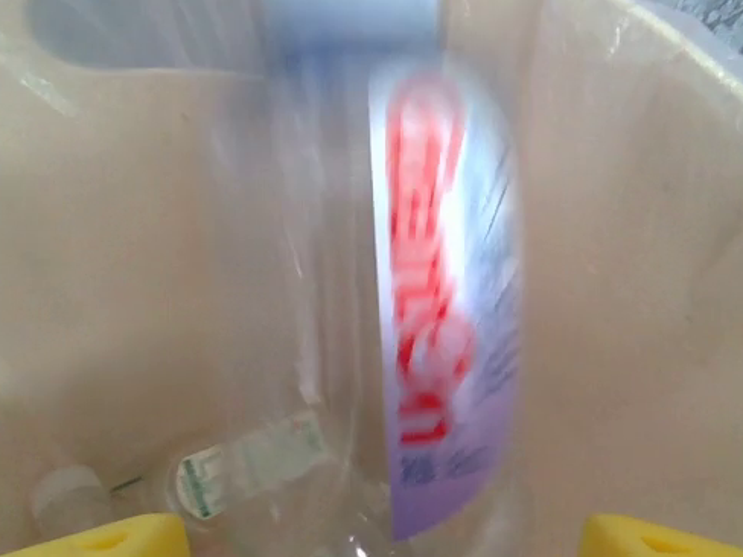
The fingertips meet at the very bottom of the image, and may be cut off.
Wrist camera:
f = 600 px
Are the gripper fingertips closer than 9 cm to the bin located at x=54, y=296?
No.

